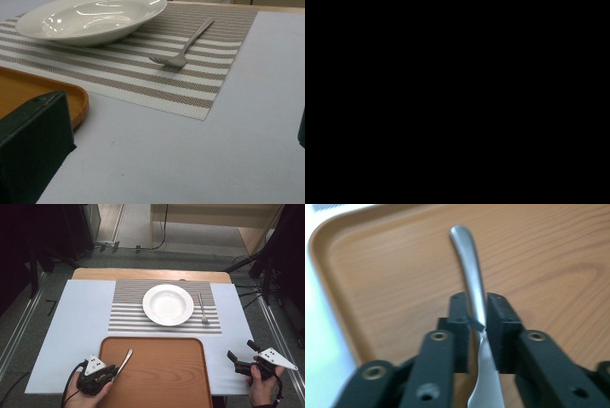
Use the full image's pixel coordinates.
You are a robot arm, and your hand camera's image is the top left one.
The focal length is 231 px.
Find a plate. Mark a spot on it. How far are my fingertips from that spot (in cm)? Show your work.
Where the fingertips would meet: at (187, 115), depth ≈ 11.2 cm
Plate: at (92, 15), depth ≈ 39.5 cm
Ahead = object depth − fingertip depth = 39.5 − 11.2 = 28.3 cm
Right of the fingertips ≈ -14.0 cm
Down from the fingertips ≈ -15.5 cm
Straight-line distance = √(ahead² + right² + down²) = √(28.3² + (-14.0)² + (-15.5)²) = 35.2 cm
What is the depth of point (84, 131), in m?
0.189
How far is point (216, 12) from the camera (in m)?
0.401
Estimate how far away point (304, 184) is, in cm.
13.7
